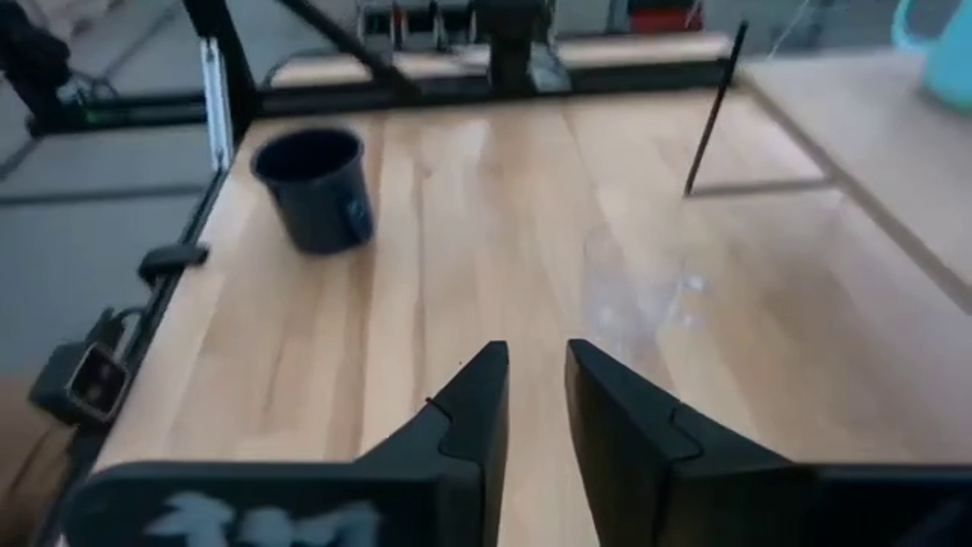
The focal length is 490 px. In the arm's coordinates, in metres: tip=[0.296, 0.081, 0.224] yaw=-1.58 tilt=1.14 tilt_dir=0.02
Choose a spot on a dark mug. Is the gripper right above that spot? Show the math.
Dark mug: pixel (306, 166)
Where the gripper would land: below the image
Error right in the image ≈ -0.200 m
Error up in the image ≈ 0.351 m
Image right, in the arm's axes = (cos(yaw), sin(yaw)) = (cos(-1.58), sin(-1.58)) = (-0.009, -1.000)
Image up, in the arm's axes = (-sin(yaw), cos(yaw)) = (1.000, -0.009)
Move = error right × image right + error up × image up = -0.200 × (-0.009, -1.000) + 0.351 × (1.000, -0.009) = (0.353, 0.197) m
Goal = tip + move = (0.296, 0.081) + (0.353, 0.197) = (0.649, 0.278) m
Length of the move = √(0.353² + 0.197²) = 0.404 m
Lined up (within 0.02 m)? 0.404 ≥ 0.02, so no
